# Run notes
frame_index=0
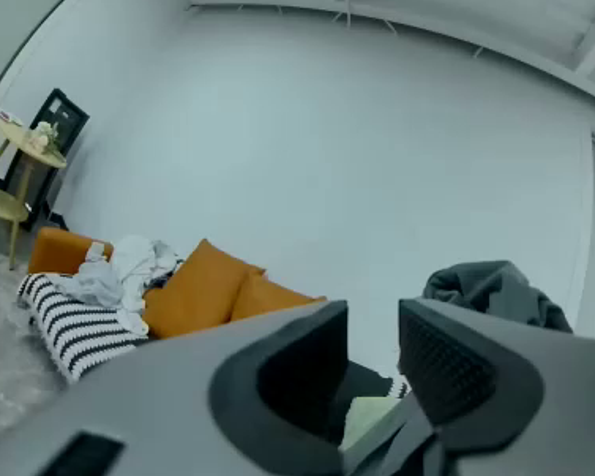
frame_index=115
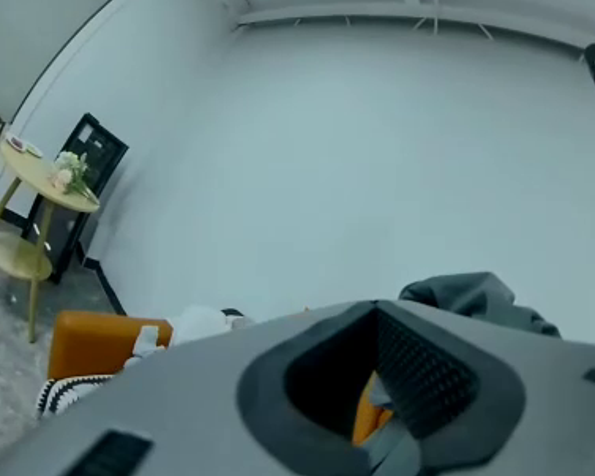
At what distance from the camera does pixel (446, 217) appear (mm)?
719
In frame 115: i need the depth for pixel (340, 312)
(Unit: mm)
106
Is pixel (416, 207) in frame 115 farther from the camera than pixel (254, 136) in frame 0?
nope
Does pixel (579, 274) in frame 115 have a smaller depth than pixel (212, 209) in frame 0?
yep
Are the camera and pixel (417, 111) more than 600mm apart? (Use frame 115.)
yep
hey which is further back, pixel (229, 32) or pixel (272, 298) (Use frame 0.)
pixel (229, 32)
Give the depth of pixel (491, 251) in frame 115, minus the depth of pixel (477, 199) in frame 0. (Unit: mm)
-245
